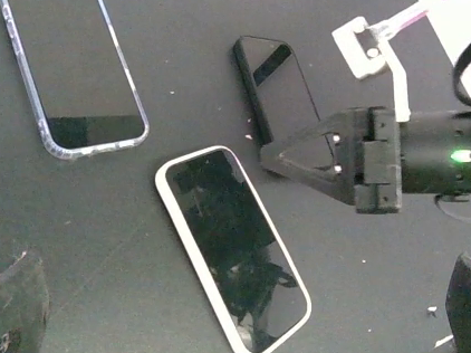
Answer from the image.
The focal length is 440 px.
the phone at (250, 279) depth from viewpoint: 318 mm
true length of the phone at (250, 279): 154 mm
